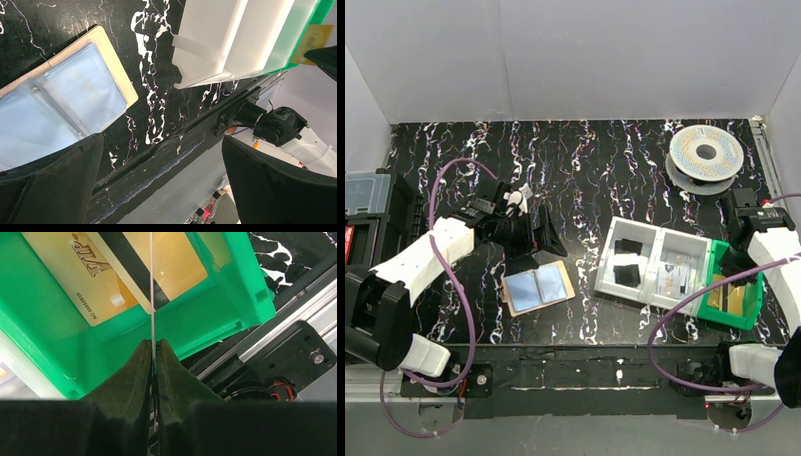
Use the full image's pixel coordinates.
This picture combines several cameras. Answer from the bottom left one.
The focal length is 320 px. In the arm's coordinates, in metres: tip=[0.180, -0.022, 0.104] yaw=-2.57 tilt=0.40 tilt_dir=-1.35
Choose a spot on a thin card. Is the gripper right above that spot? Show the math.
Thin card: at (152, 271)
Where the gripper would land: (135, 274)
Error right in the image ≈ 0.012 m
Error up in the image ≈ 0.003 m
Image right, in the arm's axes = (cos(yaw), sin(yaw)) = (cos(-2.57), sin(-2.57)) = (-0.841, -0.541)
Image up, in the arm's axes = (-sin(yaw), cos(yaw)) = (0.541, -0.841)
Move = error right · image right + error up · image up = 0.012 · (-0.841, -0.541) + 0.003 · (0.541, -0.841) = (-0.008, -0.009) m
New position = tip + move = (0.180, -0.022) + (-0.008, -0.009) = (0.172, -0.031) m
Length of the move = √((-0.008)² + (-0.009)²) = 0.012 m
Lined up (within 0.02 m)? 0.012 < 0.02, so yes
